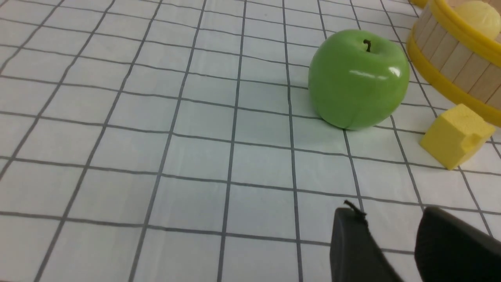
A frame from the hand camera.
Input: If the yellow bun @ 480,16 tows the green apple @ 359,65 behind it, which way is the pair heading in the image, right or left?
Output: right
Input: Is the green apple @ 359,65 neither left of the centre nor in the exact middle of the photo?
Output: yes
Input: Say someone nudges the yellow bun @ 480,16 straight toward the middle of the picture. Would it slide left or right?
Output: left
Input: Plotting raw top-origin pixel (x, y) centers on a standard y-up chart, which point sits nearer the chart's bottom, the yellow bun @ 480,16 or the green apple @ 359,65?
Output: the yellow bun
